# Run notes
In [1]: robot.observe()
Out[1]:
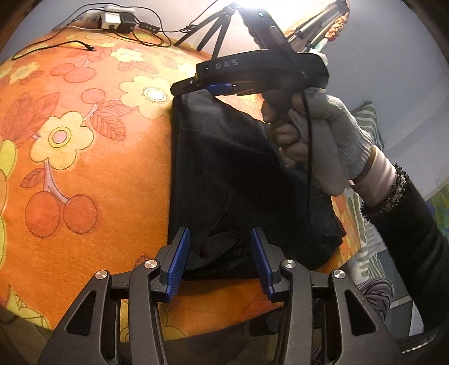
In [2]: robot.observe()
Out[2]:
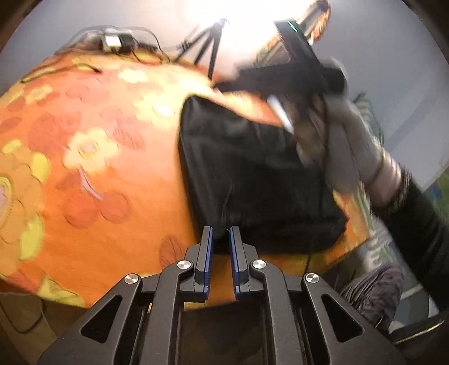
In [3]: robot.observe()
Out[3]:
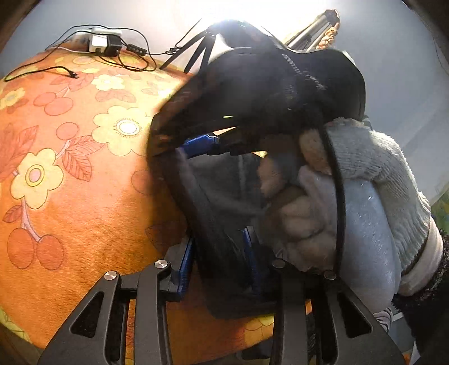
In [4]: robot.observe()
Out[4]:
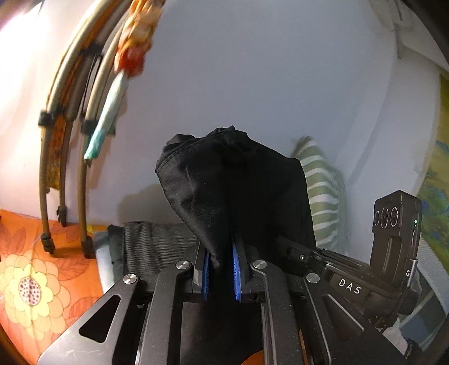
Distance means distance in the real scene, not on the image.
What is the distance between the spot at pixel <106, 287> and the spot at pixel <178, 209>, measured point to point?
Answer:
~24.2cm
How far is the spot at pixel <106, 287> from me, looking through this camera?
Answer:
~20.1cm
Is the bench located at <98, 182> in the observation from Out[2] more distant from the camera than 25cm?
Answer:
Nope
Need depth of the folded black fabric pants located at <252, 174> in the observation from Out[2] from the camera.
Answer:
~23.1cm
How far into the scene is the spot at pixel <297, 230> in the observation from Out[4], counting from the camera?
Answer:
~17.3cm
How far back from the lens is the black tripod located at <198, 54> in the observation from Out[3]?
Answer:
~37.6cm
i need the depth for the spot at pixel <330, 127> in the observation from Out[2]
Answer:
~15.7cm
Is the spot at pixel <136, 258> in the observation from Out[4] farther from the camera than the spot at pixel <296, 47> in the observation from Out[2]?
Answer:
Yep
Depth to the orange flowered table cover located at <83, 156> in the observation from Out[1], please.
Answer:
~11.1cm
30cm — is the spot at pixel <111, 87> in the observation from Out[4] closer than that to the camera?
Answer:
Yep
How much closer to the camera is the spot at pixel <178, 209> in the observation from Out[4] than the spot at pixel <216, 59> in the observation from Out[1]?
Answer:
2.1cm
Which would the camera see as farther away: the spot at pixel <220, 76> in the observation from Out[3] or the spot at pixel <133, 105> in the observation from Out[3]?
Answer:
The spot at pixel <133, 105> in the observation from Out[3]
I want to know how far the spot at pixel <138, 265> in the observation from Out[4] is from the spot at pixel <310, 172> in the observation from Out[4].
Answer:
~49.9cm
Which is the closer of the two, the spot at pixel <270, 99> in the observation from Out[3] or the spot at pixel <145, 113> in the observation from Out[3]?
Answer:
The spot at pixel <270, 99> in the observation from Out[3]
